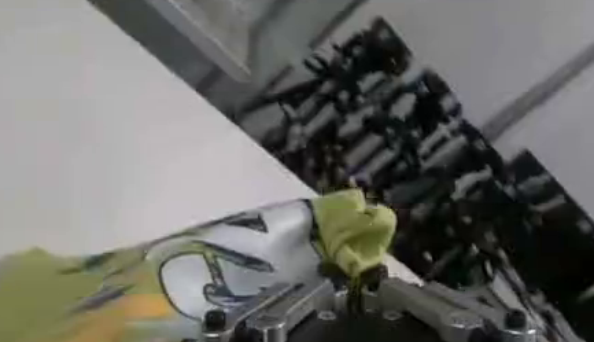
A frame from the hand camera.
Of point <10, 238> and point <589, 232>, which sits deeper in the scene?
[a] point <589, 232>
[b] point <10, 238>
a
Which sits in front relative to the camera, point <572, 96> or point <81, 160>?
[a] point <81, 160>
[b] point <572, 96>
a
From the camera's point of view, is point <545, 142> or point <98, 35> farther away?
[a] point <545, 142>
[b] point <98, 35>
a
